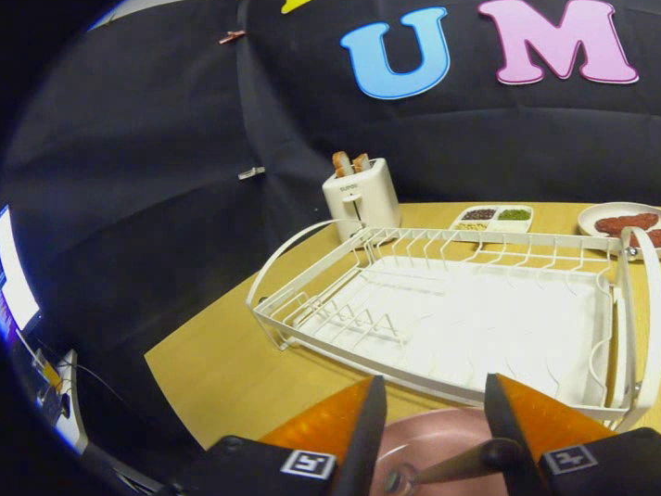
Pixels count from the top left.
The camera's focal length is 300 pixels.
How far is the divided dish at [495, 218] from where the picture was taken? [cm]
53.1
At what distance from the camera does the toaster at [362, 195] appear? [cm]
55.6
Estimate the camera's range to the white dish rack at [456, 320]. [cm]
32.3
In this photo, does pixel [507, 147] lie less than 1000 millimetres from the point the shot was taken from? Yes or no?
Yes
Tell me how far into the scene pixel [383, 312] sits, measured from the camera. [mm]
394
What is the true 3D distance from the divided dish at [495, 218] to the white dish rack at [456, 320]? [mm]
321
